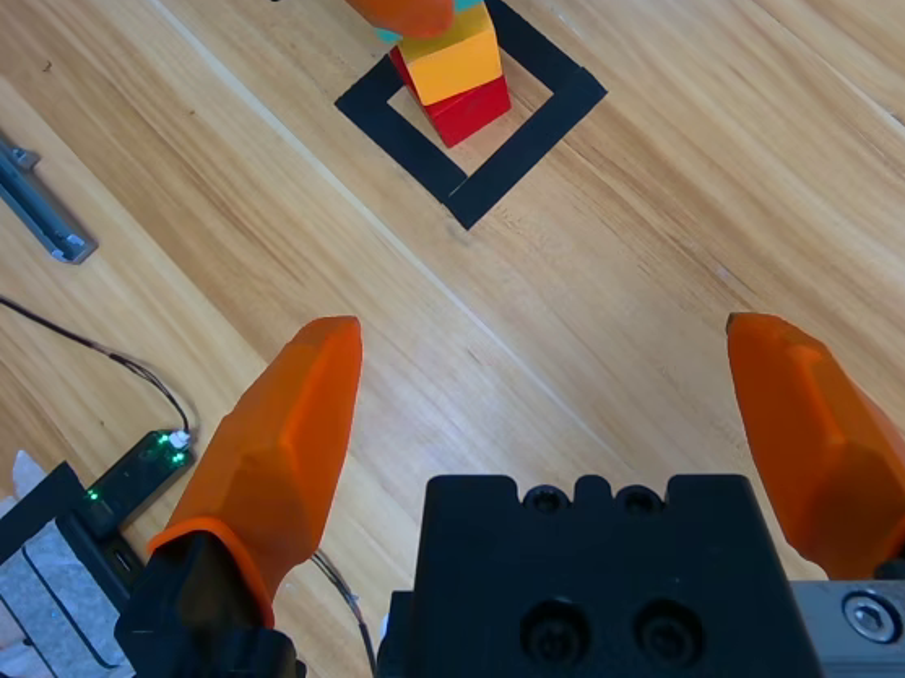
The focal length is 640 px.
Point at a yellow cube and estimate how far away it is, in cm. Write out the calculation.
Pixel: (449, 64)
Edges: (410, 72), (496, 38)
Size in the image = √((496 − 410)² + (72 − 38)²) = 92 px
Actual size ≈ 3.8 cm
Depth = focal length × actual size ÷ size in the image = 640 × 3.8 ÷ 92 = 26.4 cm
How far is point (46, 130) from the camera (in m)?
0.349
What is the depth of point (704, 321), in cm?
31.1
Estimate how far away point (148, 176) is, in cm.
34.1
